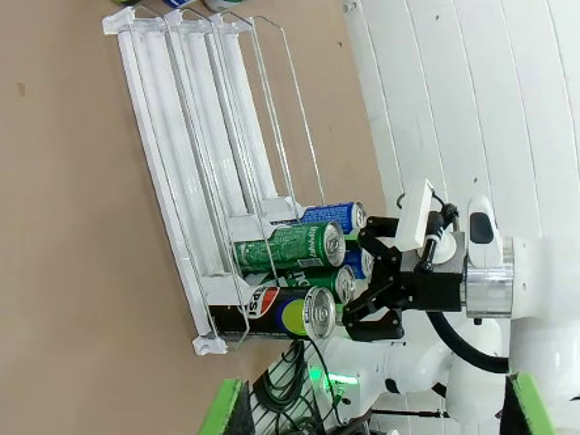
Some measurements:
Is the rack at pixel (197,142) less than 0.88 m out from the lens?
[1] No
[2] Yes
[2] Yes
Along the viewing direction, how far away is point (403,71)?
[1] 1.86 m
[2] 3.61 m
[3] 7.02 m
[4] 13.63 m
[1] 1.86 m
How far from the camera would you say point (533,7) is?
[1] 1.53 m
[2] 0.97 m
[1] 1.53 m
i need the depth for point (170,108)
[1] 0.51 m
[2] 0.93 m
[1] 0.51 m
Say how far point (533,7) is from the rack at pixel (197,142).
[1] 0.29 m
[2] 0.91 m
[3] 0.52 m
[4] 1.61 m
[4] 1.61 m
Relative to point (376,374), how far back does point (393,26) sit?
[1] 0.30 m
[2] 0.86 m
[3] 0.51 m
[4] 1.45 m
[2] 0.86 m
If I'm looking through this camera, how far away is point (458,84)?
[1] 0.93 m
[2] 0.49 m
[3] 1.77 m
[3] 1.77 m
